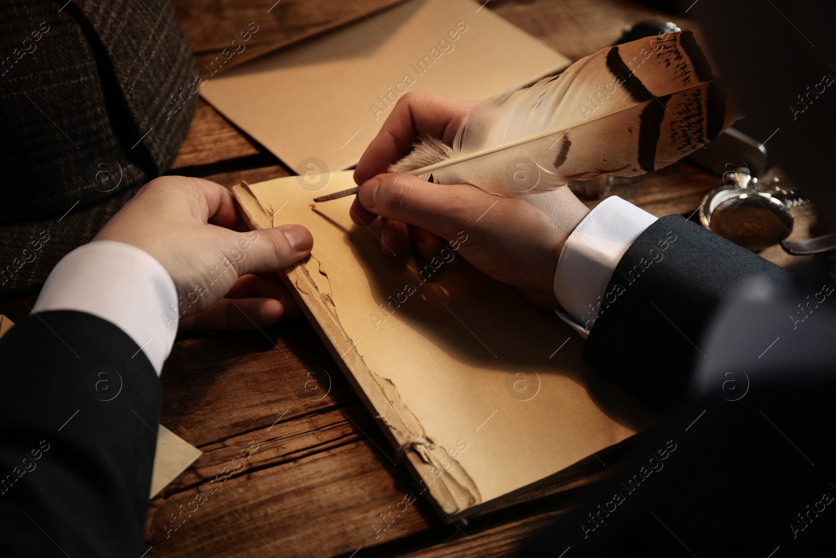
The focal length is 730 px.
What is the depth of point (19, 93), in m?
0.449
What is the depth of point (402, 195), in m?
0.475
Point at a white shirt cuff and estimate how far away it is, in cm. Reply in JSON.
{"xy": [118, 294], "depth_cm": 38.5}
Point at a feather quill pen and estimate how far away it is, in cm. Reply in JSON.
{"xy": [584, 121], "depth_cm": 44.8}
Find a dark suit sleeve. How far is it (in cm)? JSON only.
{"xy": [669, 305], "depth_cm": 42.5}
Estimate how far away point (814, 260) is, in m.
0.527
